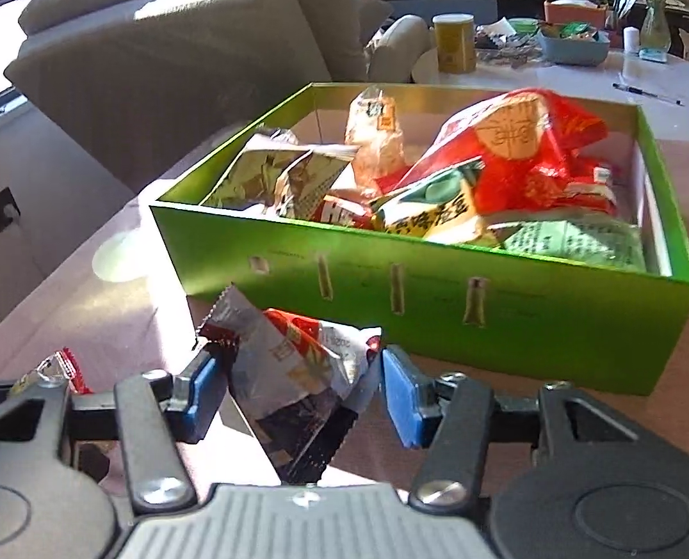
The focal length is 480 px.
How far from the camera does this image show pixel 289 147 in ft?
0.866

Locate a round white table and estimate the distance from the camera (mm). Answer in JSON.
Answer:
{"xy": [586, 84], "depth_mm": 779}

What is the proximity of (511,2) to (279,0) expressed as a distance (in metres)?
1.972

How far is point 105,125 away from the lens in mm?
726

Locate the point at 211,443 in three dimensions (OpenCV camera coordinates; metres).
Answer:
(-0.060, 0.077, 0.205)

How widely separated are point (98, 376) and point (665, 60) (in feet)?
4.134

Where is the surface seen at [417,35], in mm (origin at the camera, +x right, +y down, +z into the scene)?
(178, -553, 979)

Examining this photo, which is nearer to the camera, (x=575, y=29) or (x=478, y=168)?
(x=478, y=168)

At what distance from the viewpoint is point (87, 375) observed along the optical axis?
24.6cm

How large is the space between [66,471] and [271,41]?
554mm

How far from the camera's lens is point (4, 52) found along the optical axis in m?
0.921

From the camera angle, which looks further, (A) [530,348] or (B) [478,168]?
(B) [478,168]

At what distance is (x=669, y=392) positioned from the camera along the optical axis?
0.610ft

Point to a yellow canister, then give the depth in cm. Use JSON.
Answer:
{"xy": [455, 43], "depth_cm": 85.7}

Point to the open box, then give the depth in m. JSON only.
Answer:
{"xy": [426, 295], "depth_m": 0.205}

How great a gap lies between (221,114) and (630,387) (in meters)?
0.628

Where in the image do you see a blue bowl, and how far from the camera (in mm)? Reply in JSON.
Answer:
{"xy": [574, 49], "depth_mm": 852}

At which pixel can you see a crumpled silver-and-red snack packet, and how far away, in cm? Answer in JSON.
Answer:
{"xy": [298, 366], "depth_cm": 12.0}

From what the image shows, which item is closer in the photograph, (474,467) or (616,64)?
(474,467)

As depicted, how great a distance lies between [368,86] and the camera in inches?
14.36

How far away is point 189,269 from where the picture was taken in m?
0.271

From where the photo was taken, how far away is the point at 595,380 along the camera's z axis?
0.193 m
